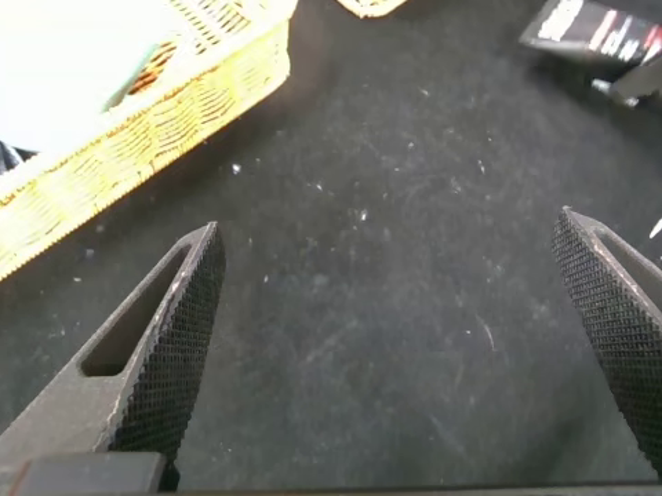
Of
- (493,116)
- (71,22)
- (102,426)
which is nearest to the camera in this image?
(102,426)

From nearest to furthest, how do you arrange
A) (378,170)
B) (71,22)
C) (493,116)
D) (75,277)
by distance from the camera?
(71,22) → (75,277) → (378,170) → (493,116)

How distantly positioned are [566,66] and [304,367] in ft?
1.064

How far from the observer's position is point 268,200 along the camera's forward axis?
0.971 feet

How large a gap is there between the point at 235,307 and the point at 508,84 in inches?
10.73

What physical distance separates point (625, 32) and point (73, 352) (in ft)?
1.325

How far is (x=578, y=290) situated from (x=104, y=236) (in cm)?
26.2

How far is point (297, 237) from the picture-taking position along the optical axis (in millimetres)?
290

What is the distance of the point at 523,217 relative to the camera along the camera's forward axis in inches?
12.31

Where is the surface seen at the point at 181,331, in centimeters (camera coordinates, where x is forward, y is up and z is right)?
(9.1, -1.7, -3.0)

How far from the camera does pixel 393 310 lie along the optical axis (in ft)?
0.926

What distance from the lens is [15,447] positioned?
6.5 centimetres

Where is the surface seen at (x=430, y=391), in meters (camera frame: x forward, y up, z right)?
(0.268, -0.088, 0.061)

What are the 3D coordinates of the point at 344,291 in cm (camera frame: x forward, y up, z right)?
(28.3, -2.7, 0.9)

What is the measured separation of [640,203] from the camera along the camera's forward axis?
12.98 inches

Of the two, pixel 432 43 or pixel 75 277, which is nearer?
pixel 75 277

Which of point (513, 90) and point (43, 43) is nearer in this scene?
point (43, 43)

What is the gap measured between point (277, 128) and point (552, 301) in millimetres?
223

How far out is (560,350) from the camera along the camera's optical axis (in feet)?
0.936

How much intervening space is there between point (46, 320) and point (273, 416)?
0.139 metres

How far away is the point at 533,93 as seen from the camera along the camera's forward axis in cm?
35.0

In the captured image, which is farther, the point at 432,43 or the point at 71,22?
the point at 432,43

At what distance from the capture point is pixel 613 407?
0.276 m
